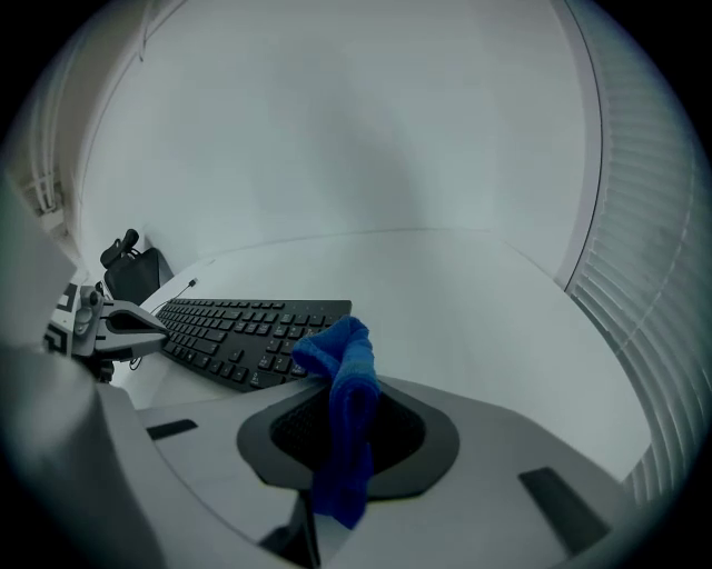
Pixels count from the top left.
Compare the cloth at <343, 412> with pixel <503, 247>: which one is closer to the camera? the cloth at <343, 412>
What's the z-distance of pixel <490, 239> from the camera in cm? 36.4 cm
Would pixel <408, 398> be farther from the viewpoint than pixel <383, 156>? Answer yes or no. no
